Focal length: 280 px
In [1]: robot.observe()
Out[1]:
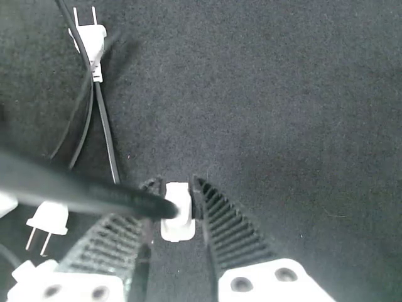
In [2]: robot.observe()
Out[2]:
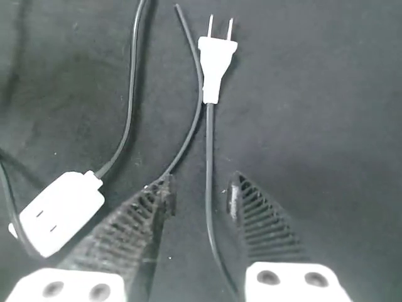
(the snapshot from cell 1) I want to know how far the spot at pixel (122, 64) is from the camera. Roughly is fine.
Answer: 0.21 metres
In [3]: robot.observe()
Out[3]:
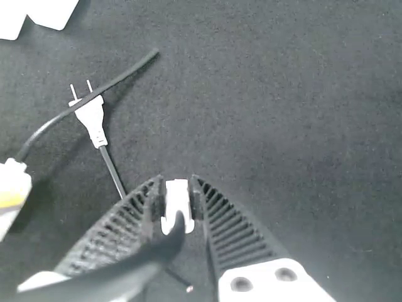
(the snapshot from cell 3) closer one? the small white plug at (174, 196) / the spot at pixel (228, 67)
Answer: the small white plug at (174, 196)
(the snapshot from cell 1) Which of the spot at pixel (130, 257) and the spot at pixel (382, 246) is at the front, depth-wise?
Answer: the spot at pixel (130, 257)
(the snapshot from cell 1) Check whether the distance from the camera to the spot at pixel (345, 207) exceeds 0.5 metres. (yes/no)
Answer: no
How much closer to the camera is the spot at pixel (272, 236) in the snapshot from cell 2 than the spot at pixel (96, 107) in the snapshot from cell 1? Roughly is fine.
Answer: 0.11 metres
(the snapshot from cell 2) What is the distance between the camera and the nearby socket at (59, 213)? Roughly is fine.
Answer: 0.17 metres
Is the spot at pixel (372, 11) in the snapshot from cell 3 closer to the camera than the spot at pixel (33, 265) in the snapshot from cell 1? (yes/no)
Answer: no
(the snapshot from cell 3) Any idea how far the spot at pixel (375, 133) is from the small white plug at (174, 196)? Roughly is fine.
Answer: 0.15 metres
